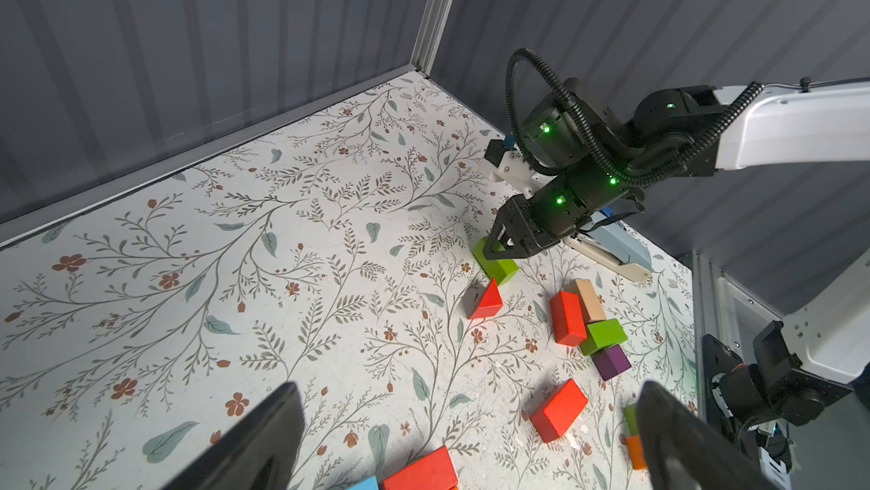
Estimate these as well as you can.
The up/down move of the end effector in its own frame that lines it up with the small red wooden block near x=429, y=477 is 0.230 metres down.
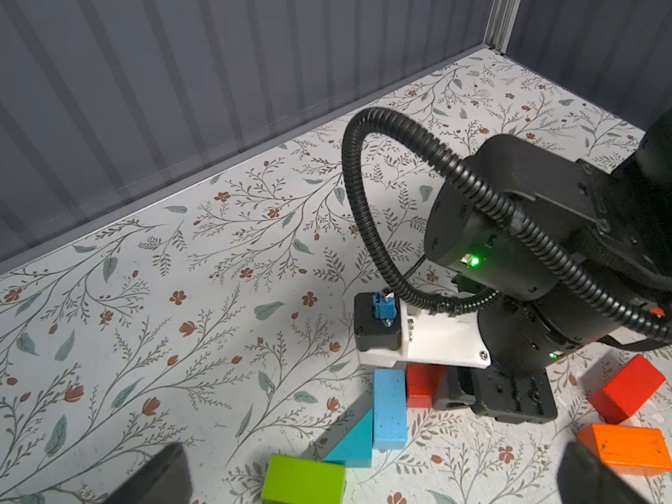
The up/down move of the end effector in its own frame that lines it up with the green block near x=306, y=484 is 0.189 metres down.
